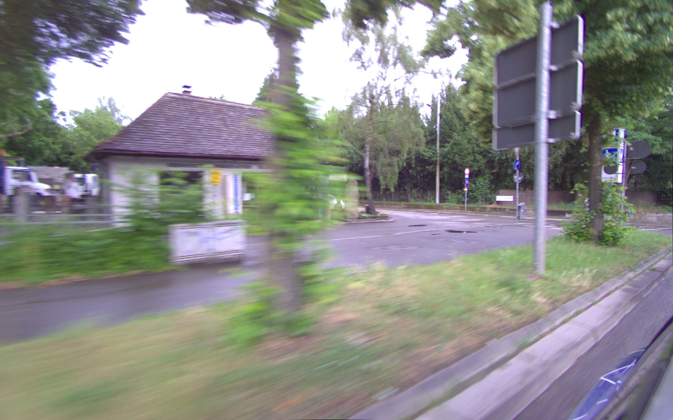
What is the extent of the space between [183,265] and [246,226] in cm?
404

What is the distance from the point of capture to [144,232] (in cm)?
644

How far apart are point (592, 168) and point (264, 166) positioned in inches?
487

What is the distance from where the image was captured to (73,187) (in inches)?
776

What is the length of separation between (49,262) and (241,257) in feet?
11.2

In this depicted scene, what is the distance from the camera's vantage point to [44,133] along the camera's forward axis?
161ft

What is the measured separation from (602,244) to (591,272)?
4351 millimetres

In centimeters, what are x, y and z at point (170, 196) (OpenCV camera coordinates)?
(-297, -18, 641)

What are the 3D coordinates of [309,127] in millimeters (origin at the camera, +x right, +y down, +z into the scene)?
(-210, -710, 3253)

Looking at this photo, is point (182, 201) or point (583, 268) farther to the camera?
point (182, 201)

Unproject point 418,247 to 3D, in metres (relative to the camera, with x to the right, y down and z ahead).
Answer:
(2.41, 1.13, 9.72)

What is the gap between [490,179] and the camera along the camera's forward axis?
3694cm

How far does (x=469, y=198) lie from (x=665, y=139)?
13.7 metres

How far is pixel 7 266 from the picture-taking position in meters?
5.18

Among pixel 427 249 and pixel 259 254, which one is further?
pixel 427 249

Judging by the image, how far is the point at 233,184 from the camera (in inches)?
605

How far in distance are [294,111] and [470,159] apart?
31.8 meters

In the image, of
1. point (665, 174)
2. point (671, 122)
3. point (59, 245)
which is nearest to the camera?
point (59, 245)

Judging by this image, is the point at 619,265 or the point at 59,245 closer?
the point at 59,245

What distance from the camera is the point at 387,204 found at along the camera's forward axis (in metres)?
38.8

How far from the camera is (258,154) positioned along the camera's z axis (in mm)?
15516

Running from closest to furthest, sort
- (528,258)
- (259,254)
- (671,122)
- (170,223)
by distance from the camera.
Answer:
(170,223)
(528,258)
(259,254)
(671,122)

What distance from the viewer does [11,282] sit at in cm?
500
